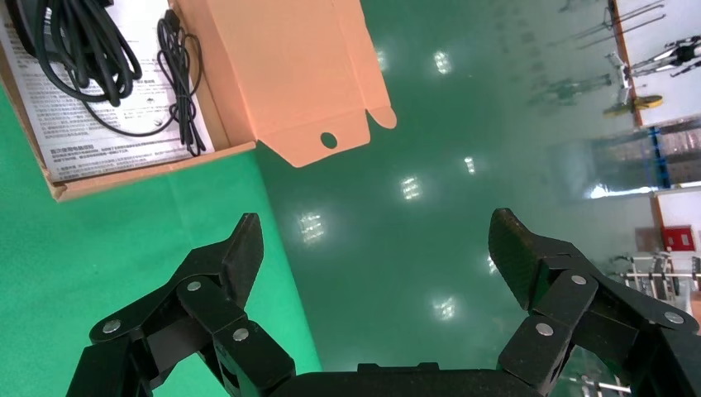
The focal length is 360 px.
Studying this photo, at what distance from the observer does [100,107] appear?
0.33 m

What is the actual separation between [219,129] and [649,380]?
0.40 metres

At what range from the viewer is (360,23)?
18.99 inches

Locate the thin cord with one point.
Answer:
(182, 91)

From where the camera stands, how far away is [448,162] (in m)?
0.77

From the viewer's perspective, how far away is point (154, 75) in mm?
362

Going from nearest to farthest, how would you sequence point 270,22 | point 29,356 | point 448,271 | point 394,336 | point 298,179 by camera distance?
point 29,356 → point 270,22 → point 298,179 → point 394,336 → point 448,271

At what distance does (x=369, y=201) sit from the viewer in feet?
1.88

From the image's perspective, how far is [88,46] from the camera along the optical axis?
30.9cm

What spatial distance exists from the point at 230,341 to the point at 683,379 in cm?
9.6

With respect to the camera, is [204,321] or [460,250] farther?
[460,250]

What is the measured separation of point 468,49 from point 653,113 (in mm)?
4369

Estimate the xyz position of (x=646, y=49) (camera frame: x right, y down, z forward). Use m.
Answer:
(3.249, -1.699, 3.957)

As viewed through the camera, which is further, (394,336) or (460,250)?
(460,250)

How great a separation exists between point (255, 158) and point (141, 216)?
14.3 cm

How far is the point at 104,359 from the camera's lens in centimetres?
7.7

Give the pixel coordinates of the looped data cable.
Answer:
(82, 45)

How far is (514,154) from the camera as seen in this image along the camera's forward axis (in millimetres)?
1053

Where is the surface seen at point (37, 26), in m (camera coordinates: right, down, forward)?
(-0.249, -0.140, 0.283)

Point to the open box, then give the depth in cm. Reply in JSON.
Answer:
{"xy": [150, 170], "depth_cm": 32.2}

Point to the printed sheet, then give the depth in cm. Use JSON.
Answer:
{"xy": [82, 141], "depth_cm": 31.5}
